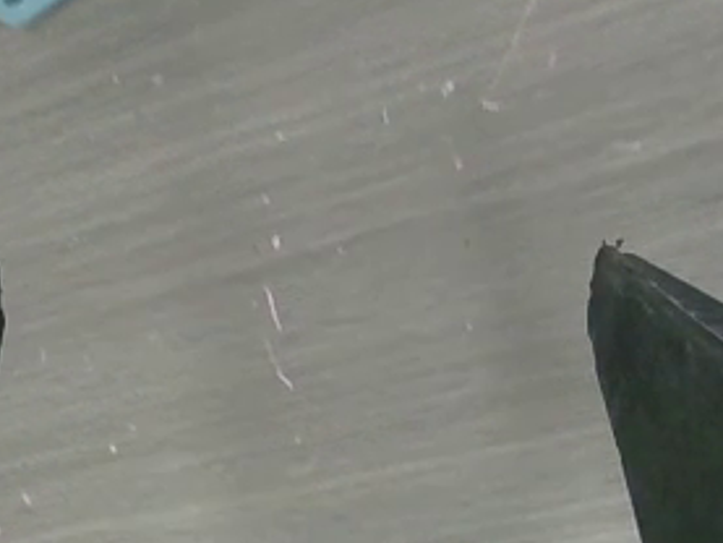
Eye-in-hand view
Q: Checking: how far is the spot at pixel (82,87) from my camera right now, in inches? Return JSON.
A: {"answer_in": 17}
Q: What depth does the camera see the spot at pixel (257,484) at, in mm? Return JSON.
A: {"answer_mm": 380}
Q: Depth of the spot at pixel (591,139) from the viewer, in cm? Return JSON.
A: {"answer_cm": 35}
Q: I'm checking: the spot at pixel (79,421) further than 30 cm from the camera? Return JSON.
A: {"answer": true}
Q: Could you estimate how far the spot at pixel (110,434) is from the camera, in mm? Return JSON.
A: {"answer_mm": 405}
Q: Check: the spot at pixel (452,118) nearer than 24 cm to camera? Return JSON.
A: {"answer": false}
